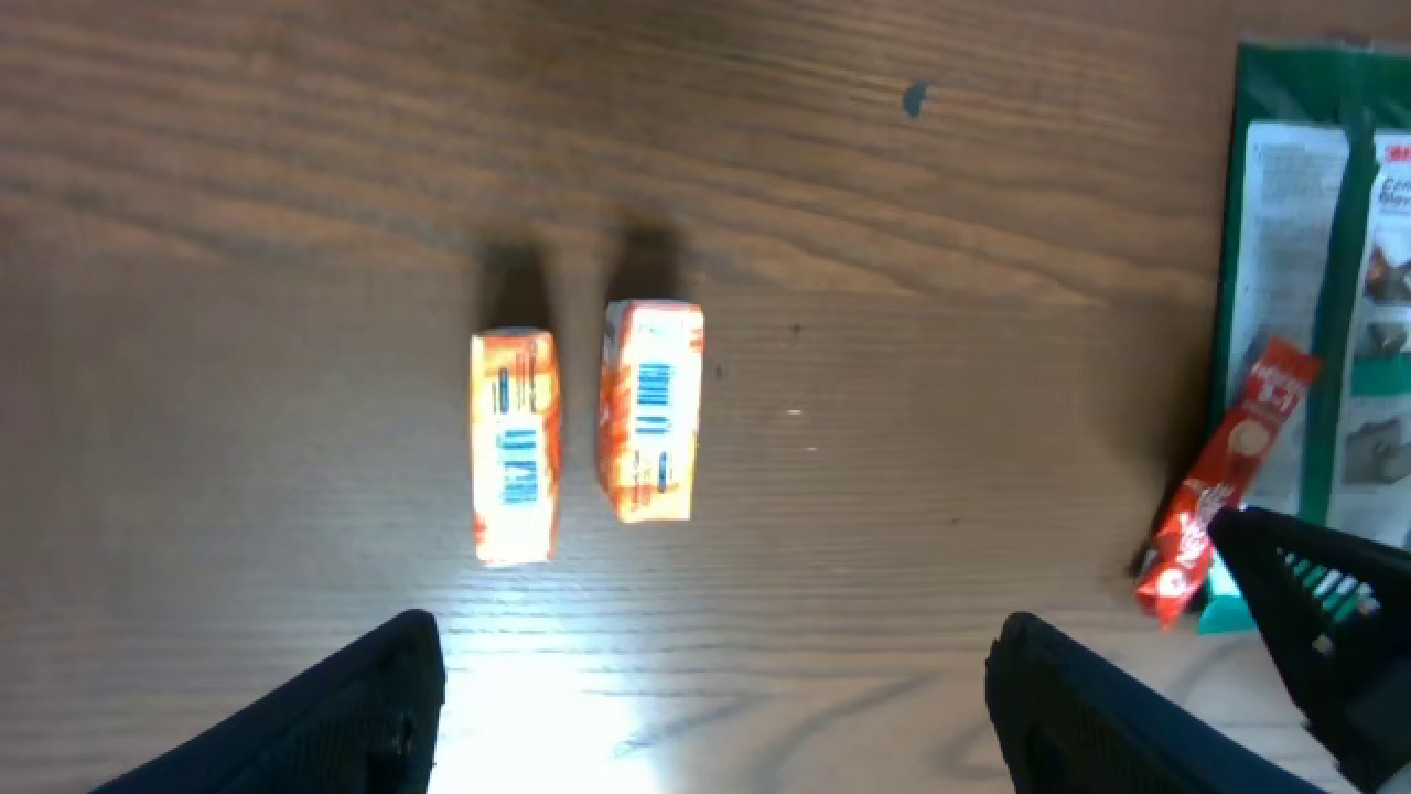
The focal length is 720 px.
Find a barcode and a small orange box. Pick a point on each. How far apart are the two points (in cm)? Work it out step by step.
Barcode: at (653, 373), depth ≈ 23.6 cm
Small orange box: at (516, 398), depth ≈ 22.5 cm
Gap across the image ≈ 4.3 cm
Depth gap = 23.6 − 22.5 = 1.1 cm
Total distance = √(gap across the image² + depth gap²) = √(4.3² + 1.1²) = 4.4 cm
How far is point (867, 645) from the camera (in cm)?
33.0
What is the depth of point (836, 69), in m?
0.294
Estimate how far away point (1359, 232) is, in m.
0.358
